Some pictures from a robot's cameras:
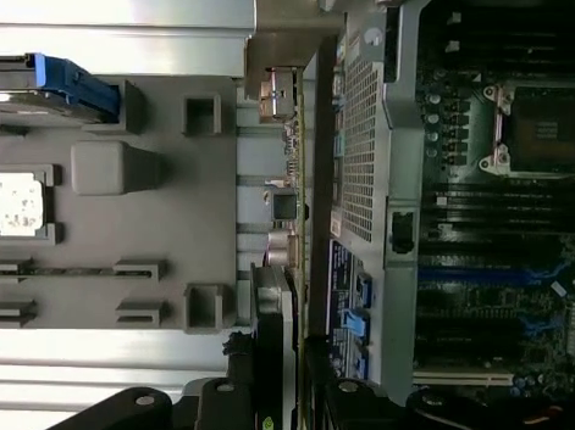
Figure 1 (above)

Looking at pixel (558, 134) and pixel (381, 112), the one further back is pixel (558, 134).
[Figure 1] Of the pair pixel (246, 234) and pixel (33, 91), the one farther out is pixel (246, 234).
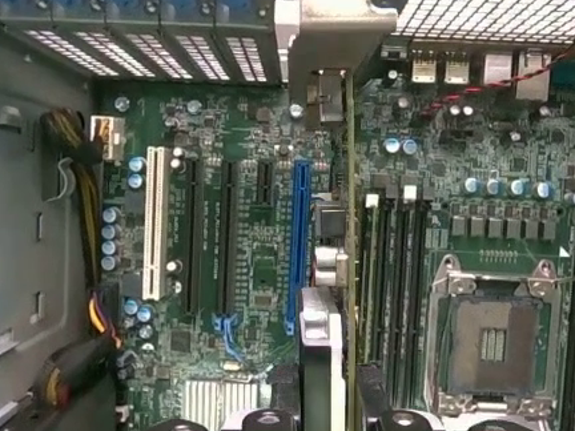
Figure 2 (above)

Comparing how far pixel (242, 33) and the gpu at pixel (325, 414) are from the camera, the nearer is the gpu at pixel (325, 414).
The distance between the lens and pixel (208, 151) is 30.3 centimetres.
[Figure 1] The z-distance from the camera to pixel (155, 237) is 39.0 centimetres.
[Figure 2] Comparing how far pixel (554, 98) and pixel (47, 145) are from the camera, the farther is pixel (554, 98).
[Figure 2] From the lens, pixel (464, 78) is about 28.1 centimetres away.
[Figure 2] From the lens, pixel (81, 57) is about 24.9 centimetres away.
